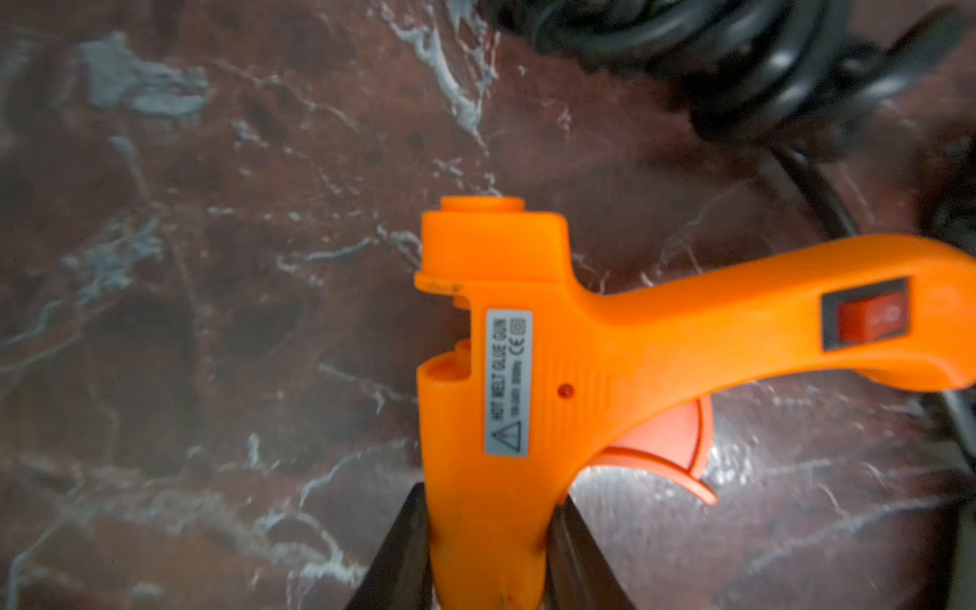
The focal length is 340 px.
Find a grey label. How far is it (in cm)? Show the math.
Location: (510, 323)
Opposite edges: (505, 456), (510, 310)
Span in the image = sqrt((510 - 505)^2 + (456 - 310)^2) = 146 px
Physical span: about 2.8 cm
Distance from the camera = focal length * physical span / span in the image = 340 * 2.8 / 146 = 6.5 cm
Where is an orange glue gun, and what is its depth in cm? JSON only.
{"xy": [581, 379], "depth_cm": 6.6}
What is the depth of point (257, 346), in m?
0.101
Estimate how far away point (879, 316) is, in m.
0.059
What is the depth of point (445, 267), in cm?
6.6
